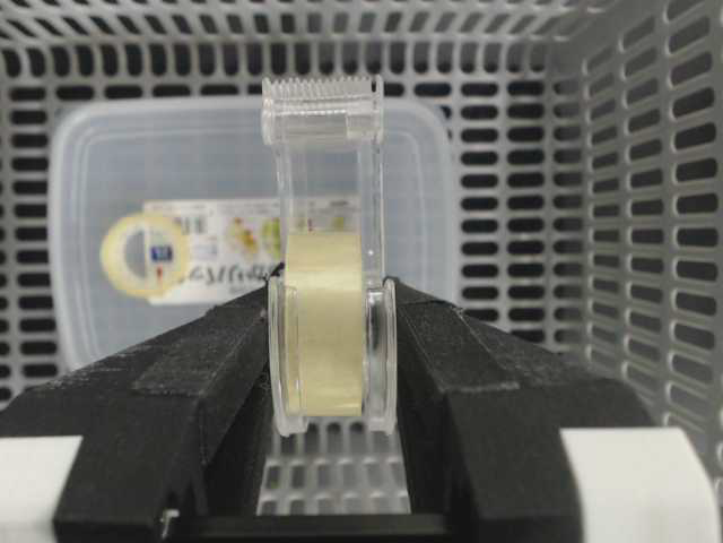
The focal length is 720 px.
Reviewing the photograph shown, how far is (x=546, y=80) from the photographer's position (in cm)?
45.6

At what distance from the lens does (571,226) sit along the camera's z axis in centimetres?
45.6

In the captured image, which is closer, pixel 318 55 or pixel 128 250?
pixel 128 250

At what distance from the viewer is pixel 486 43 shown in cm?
44.4

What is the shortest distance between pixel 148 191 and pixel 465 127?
20.2 centimetres

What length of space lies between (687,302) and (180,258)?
256 millimetres

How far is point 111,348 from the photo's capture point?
370 millimetres

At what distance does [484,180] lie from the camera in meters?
0.46

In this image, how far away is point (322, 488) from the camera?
426mm

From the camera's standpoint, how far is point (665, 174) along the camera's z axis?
0.37 meters

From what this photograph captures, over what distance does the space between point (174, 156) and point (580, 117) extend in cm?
24.5

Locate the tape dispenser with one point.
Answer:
(329, 328)

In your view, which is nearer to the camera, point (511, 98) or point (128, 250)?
point (128, 250)

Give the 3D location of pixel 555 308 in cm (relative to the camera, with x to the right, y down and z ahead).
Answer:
(13.4, 2.7, 46.4)

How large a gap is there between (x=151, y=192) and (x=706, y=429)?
0.979ft

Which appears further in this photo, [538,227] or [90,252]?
[538,227]

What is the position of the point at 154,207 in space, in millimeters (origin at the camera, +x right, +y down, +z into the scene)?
(-99, -30, 366)

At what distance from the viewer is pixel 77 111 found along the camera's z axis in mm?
365

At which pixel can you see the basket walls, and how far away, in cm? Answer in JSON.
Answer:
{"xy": [633, 170], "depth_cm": 39.3}
